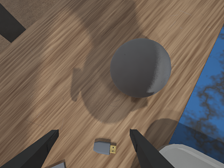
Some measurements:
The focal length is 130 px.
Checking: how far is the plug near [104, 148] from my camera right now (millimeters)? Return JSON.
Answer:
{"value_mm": 152}
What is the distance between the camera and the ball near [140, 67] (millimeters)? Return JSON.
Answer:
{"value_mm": 121}
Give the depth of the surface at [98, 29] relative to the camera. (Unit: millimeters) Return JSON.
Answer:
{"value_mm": 242}
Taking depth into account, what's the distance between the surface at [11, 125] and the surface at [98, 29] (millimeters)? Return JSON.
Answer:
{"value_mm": 216}
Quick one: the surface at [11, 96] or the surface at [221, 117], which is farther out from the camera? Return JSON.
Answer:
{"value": "surface at [11, 96]"}
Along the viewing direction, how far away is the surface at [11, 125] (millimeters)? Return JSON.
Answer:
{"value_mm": 194}
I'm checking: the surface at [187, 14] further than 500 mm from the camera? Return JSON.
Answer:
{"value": false}
